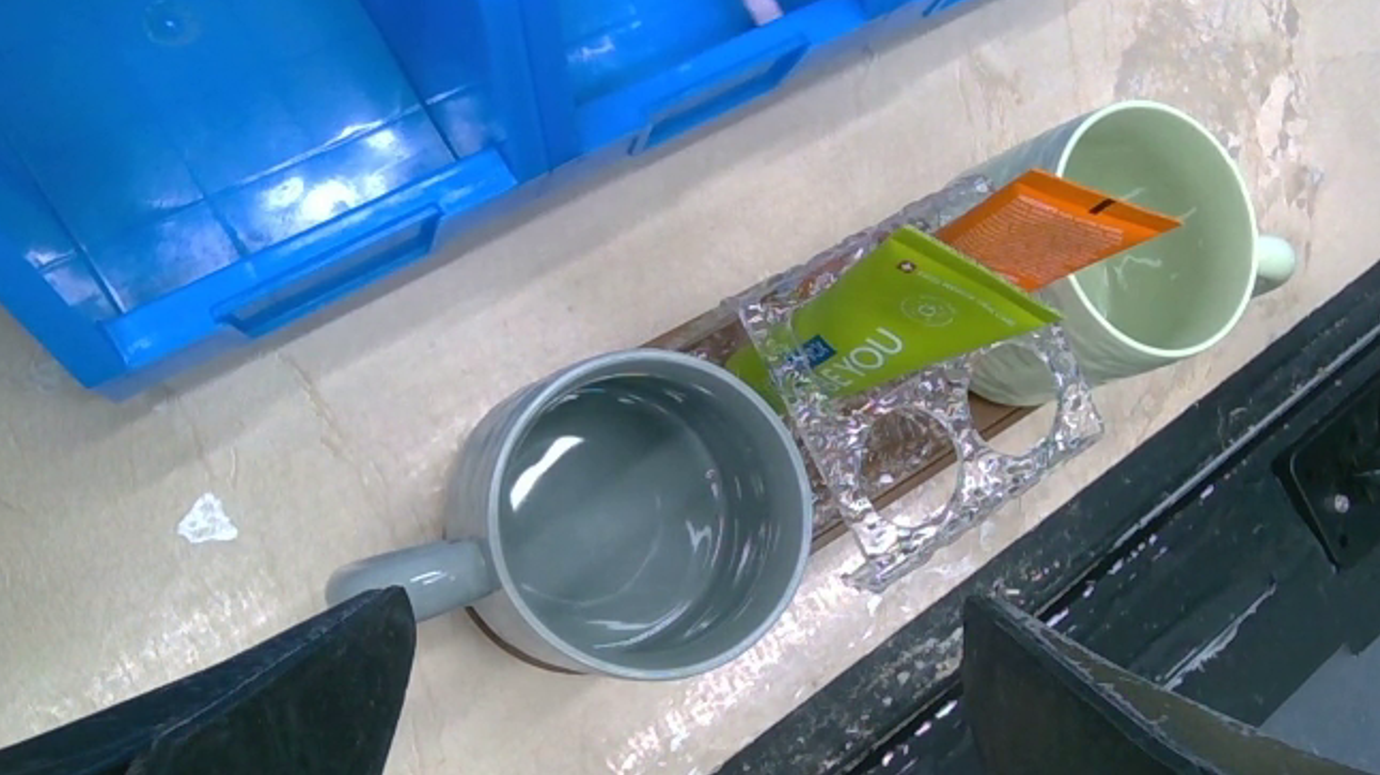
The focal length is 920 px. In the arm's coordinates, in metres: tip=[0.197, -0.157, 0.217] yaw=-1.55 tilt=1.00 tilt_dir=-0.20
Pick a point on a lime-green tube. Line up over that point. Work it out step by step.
Lime-green tube: at (921, 306)
Where the gripper would land: (542, 590)
Offset right in the picture ~ 0.076 m
Offset up in the picture ~ 0.072 m
Picture right, in the arm's axes = (cos(yaw), sin(yaw)) = (cos(-1.55), sin(-1.55)) = (0.021, -1.000)
Picture up, in the arm's axes = (-sin(yaw), cos(yaw)) = (1.000, 0.021)
Move = offset right * picture right + offset up * picture up = 0.076 * (0.021, -1.000) + 0.072 * (1.000, 0.021) = (0.074, -0.074) m
New position = tip + move = (0.197, -0.157) + (0.074, -0.074) = (0.271, -0.231) m
Length of the move = sqrt(0.074**2 + (-0.074)**2) = 0.105 m
Lined up to begin with (within 0.02 m)? 0.105 >= 0.02, so no
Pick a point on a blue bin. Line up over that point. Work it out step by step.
Blue bin: at (186, 129)
Where the gripper would land: (542, 590)
Offset right in the picture ~ -0.123 m
Offset up in the picture ~ 0.158 m
Picture right, in the arm's axes = (cos(yaw), sin(yaw)) = (cos(-1.55), sin(-1.55)) = (0.021, -1.000)
Picture up, in the arm's axes = (-sin(yaw), cos(yaw)) = (1.000, 0.021)
Move = offset right * picture right + offset up * picture up = -0.123 * (0.021, -1.000) + 0.158 * (1.000, 0.021) = (0.155, 0.126) m
New position = tip + move = (0.197, -0.157) + (0.155, 0.126) = (0.352, -0.031) m
Length of the move = sqrt(0.155**2 + 0.126**2) = 0.200 m
Lined up to begin with (within 0.02 m)? 0.200 >= 0.02, so no
